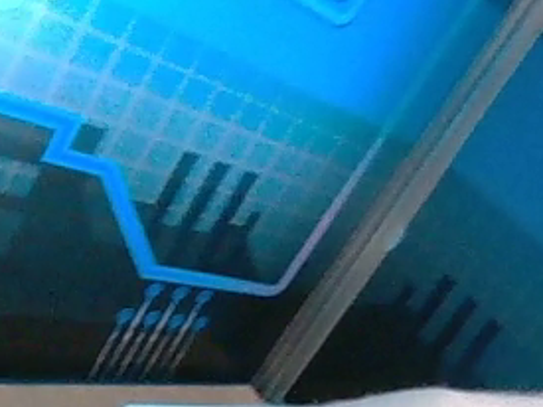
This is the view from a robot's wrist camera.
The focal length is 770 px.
For the log: distance between point x=490, y=48 and point x=378, y=269 (metres)? Leave out the unit.
Answer: 0.315
I want to know how far point x=342, y=161 is from the camera. (in metres) Leave out the unit.
Answer: 0.930
Which is more close to camera, point x=378, y=269 or point x=133, y=111?
Answer: point x=133, y=111
Camera-to-point x=200, y=0 range (metres)? Leave out the unit.
Answer: 0.715
Would you say point x=133, y=378 is behind point x=386, y=6, depth-wise, from the camera's view? Return a boolean.
Answer: true
How far is point x=133, y=111 to point x=133, y=378 (metres)? Leave out the unit.
Answer: 0.367
Is point x=490, y=48 more than 0.5 m from where the picture was taken? Return a boolean.
Answer: true
Q: distance between point x=200, y=0 and point x=386, y=6 (metres)? Leave out the unit.
Answer: 0.216
